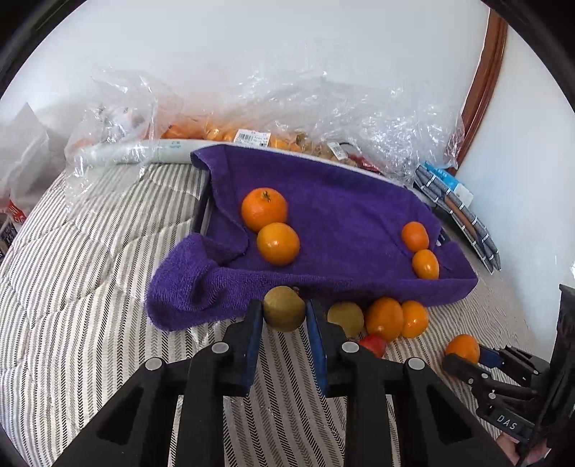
**What depth would a depth sensor at the camera report for the spot at (357, 184), in inches? Just the number.**
12.3

**So which is further, the spot at (269, 394) or the spot at (193, 197)?**
spot at (193, 197)

**The spot at (139, 175) or the spot at (326, 140), farther from camera?**
spot at (326, 140)

**Tell me how far it is between the spot at (458, 261) and the spot at (357, 184). (in inches) Just the number.**
7.6

**Give an estimate of the distance between the spot at (326, 140) and the spot at (269, 394). (in inches) Just the number.**
15.0

**The spot at (458, 261) and the spot at (408, 130): which one is nearer to the camera?**
spot at (458, 261)

**How far from the spot at (139, 175) is the spot at (408, 130), in inches? Just the number.**
17.9

